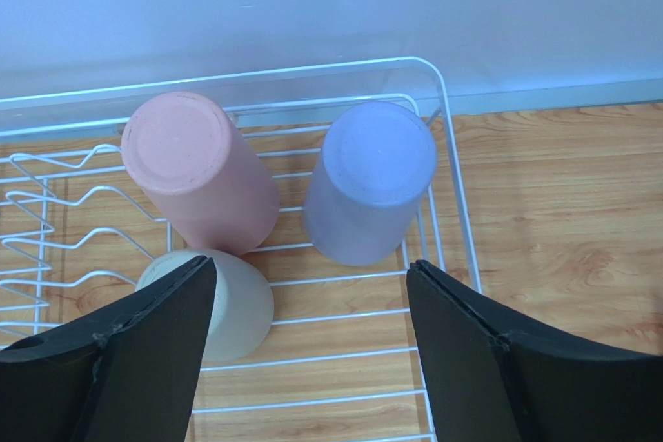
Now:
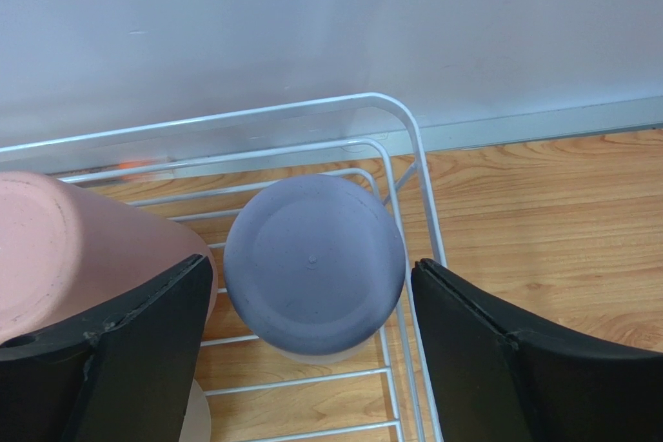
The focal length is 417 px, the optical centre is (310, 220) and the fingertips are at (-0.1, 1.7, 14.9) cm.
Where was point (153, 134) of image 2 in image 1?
[255, 79]
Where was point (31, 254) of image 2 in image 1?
[198, 142]
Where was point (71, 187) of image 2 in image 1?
[218, 104]
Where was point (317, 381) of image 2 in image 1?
[352, 278]
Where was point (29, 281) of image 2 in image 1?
[198, 158]
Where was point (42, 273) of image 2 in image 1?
[206, 154]
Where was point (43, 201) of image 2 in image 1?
[204, 110]
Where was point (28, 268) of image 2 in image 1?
[197, 151]
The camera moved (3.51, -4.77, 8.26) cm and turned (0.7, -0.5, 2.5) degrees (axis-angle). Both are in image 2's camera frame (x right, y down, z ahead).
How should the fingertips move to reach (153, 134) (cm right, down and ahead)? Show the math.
Match in image 1: (255, 79)
Lens distortion: small
Without the rotation = (255, 79) rotated by (-0.7, 0.5, -2.5) degrees = (253, 87)
Disparity in x = 253 - 153 = 100 px
Pixels from centre = 253 - 310 = -57 px
Depth = (focal length * move right - pixels from centre * move ahead) / disparity = (417 * 3.51 - (-57) * 8.26) / 100 = (1463.67 - (-470.82)) / 100 = 1934.49 / 100 = 19.3 cm
Right of the camera = (x - centre x) * depth / focal length = (153 - 310) * 19.3 / 417 = -7.3 cm
Down from the camera = (y - centre y) * depth / focal length = (134 - 220) * 19.3 / 417 = -4.0 cm
Offset = (right, down, depth) - fingertips = (-7.3, -4.0, 19.3) - (-0.1, 1.7, 14.9) = (-7.2, -5.7, 4.4) cm
Is that point where the fingertips would close? no
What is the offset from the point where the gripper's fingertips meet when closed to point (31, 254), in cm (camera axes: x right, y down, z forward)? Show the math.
Match in image 1: (198, 142)
Lens distortion: small
Without the rotation = (198, 142) rotated by (-0.7, 0.5, -2.5) degrees = (199, 152)
Disparity in x = 199 - 31 = 168 px
Pixels from centre = 199 - 310 = -111 px
Depth = (focal length * move right - pixels from centre * move ahead) / disparity = (417 * 3.51 - (-111) * 8.26) / 168 = (1463.67 - (-916.86)) / 168 = 2380.53 / 168 = 14.2 cm
Right of the camera = (x - centre x) * depth / focal length = (31 - 310) * 14.2 / 417 = -9.5 cm
Down from the camera = (y - centre y) * depth / focal length = (254 - 220) * 14.2 / 417 = 1.2 cm
Offset = (right, down, depth) - fingertips = (-9.5, 1.2, 14.2) - (-0.1, 1.7, 14.9) = (-9.4, -0.5, -0.7) cm
Is that point where the fingertips would close? no
